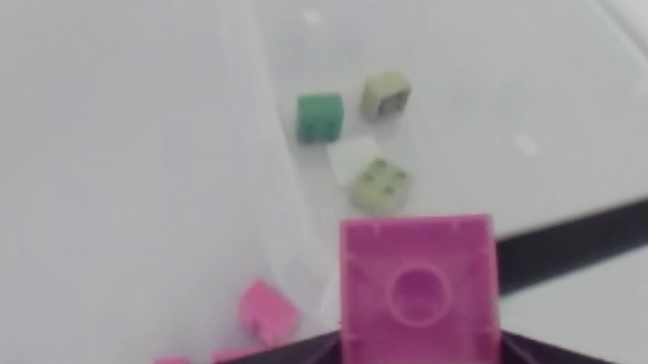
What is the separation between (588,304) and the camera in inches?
12.58

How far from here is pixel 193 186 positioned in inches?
13.92

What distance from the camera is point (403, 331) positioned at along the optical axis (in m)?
0.09

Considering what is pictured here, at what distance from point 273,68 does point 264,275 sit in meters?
0.19

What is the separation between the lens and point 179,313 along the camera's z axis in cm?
30.1

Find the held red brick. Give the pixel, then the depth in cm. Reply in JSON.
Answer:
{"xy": [418, 289], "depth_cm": 9.5}

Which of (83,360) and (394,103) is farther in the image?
(394,103)

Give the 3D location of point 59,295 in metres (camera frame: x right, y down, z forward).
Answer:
(-0.179, 0.071, 0.300)

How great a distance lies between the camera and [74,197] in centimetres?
34.1

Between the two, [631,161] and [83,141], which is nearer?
[631,161]

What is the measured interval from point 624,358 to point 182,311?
0.30 meters

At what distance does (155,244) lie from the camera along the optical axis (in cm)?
32.6

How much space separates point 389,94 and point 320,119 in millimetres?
58

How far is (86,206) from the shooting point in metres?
0.34

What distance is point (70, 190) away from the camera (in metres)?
0.34

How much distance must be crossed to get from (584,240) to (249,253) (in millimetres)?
229

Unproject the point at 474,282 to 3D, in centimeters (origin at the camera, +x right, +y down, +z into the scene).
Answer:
(2.9, 1.9, 9.3)

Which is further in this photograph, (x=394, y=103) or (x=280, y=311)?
(x=394, y=103)
